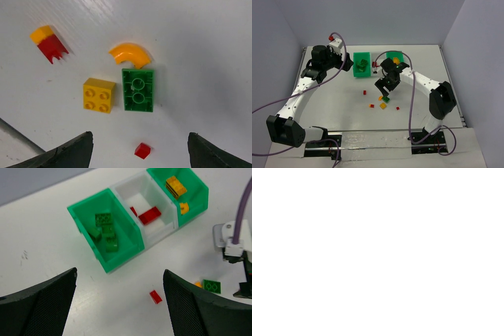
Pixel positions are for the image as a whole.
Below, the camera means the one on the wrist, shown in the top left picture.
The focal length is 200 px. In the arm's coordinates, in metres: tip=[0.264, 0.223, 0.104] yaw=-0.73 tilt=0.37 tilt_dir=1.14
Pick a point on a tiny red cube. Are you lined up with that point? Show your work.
Tiny red cube: at (142, 150)
Spot straight below the gripper: (149, 97)
Gap right in the image ≈ -0.011 m
Gap up in the image ≈ -0.086 m
Image right, in the arm's axes = (cos(yaw), sin(yaw)) = (cos(-0.73), sin(-0.73)) = (0.745, -0.667)
Image up, in the arm's axes = (-sin(yaw), cos(yaw)) = (0.667, 0.745)
Move = gap right * image right + gap up * image up = -0.011 * (0.745, -0.667) + (-0.086) * (0.667, 0.745) = (-0.066, -0.057) m
Goal = tip + move = (0.264, 0.223) + (-0.066, -0.057) = (0.198, 0.166) m
Length of the move = sqrt((-0.066)^2 + (-0.057)^2) = 0.087 m
Lined up (within 0.02 m)? 0.087 >= 0.02, so no
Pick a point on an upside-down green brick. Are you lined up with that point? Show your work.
Upside-down green brick: at (138, 89)
Spot straight below the gripper: (149, 97)
Gap right in the image ≈ -0.011 m
Gap up in the image ≈ 0.011 m
Image right, in the arm's axes = (cos(yaw), sin(yaw)) = (cos(-0.73), sin(-0.73)) = (0.745, -0.667)
Image up, in the arm's axes = (-sin(yaw), cos(yaw)) = (0.667, 0.745)
Move = gap right * image right + gap up * image up = -0.011 * (0.745, -0.667) + 0.011 * (0.667, 0.745) = (-0.001, 0.016) m
Goal = tip + move = (0.264, 0.223) + (-0.001, 0.016) = (0.263, 0.239) m
Length of the move = sqrt((-0.001)^2 + 0.016^2) = 0.016 m
Lined up (within 0.02 m)? 0.016 < 0.02, so yes
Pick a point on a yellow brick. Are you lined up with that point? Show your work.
Yellow brick: at (99, 95)
Spot straight below the gripper: (149, 97)
Gap right in the image ≈ -0.054 m
Gap up in the image ≈ 0.001 m
Image right, in the arm's axes = (cos(yaw), sin(yaw)) = (cos(-0.73), sin(-0.73)) = (0.745, -0.667)
Image up, in the arm's axes = (-sin(yaw), cos(yaw)) = (0.667, 0.745)
Move = gap right * image right + gap up * image up = -0.054 * (0.745, -0.667) + 0.001 * (0.667, 0.745) = (-0.040, 0.037) m
Goal = tip + move = (0.264, 0.223) + (-0.040, 0.037) = (0.224, 0.260) m
Length of the move = sqrt((-0.040)^2 + 0.037^2) = 0.054 m
Lined up (within 0.02 m)? 0.054 >= 0.02, so no
